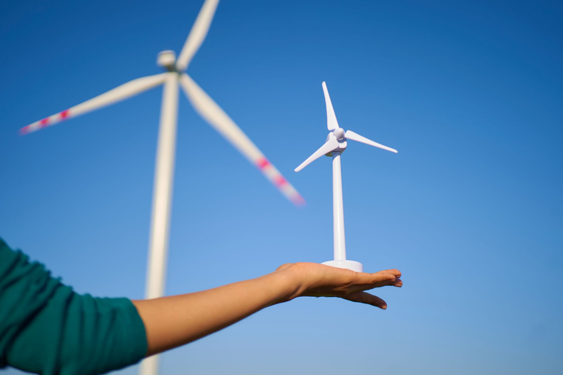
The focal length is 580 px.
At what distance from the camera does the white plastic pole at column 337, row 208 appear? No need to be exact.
approx. 757 mm

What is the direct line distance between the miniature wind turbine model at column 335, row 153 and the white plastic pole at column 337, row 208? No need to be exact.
approx. 148 mm

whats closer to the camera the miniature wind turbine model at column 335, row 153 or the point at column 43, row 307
the point at column 43, row 307

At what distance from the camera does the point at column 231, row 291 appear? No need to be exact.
approx. 157 mm

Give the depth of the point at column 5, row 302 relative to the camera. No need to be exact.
approx. 138 mm

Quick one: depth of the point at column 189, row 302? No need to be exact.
approx. 151 mm

